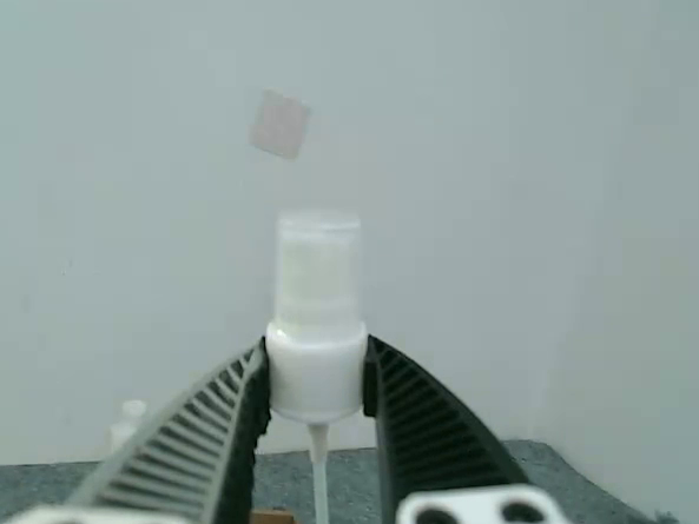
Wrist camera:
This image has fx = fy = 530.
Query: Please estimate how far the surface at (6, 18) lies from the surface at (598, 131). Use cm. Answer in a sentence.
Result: The vector from the surface at (6, 18) to the surface at (598, 131) has a length of 65 cm.
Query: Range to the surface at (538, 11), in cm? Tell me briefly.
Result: The surface at (538, 11) is at a depth of 60 cm.
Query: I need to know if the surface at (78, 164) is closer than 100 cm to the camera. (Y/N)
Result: Y
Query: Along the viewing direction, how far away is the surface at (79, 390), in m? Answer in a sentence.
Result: The surface at (79, 390) lies at roughly 0.53 m from the camera.
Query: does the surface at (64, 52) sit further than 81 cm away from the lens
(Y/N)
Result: N
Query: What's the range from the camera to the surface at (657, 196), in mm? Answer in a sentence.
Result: The estimated depth of the surface at (657, 196) from the camera is 666 mm.
